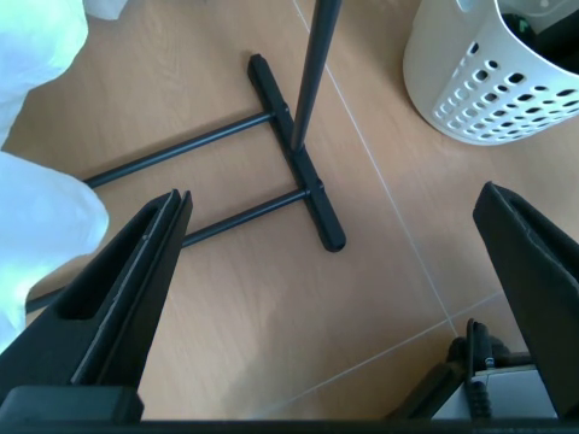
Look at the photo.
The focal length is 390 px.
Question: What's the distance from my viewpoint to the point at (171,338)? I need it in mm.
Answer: Somewhere near 699 millimeters.

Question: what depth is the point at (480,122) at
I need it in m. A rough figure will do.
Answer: Approximately 0.66 meters.

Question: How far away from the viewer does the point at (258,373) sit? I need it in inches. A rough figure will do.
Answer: Roughly 28 inches.

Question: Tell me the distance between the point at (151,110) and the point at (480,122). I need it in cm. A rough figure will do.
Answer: Best guess: 60 centimeters.

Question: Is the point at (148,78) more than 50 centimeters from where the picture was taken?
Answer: Yep.

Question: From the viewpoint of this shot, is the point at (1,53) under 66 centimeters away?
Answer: Yep.

